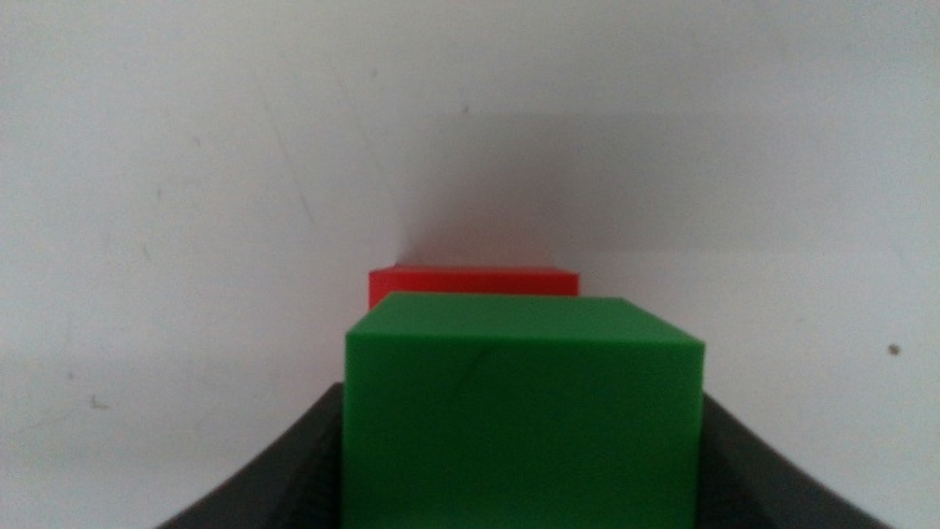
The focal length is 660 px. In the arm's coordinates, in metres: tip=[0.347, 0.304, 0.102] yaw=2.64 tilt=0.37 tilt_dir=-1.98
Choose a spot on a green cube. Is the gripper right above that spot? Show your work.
Green cube: pixel (523, 396)
Going straight down, the gripper lands at: (507, 440)
Error right in the image ~ 0.002 m
Error up in the image ~ 0.011 m
Image right, in the arm's axes = (cos(yaw), sin(yaw)) = (cos(2.64), sin(2.64)) = (-0.877, 0.481)
Image up, in the arm's axes = (-sin(yaw), cos(yaw)) = (-0.481, -0.877)
Move = error right * image right + error up * image up = 0.002 * (-0.877, 0.481) + 0.011 * (-0.481, -0.877) = (-0.007, -0.009) m
Goal = tip + move = (0.347, 0.304) + (-0.007, -0.009) = (0.340, 0.295) m
Length of the move = sqrt((-0.007)**2 + (-0.009)**2) = 0.011 m
Lined up (within 0.02 m)? 0.011 < 0.02, so yes
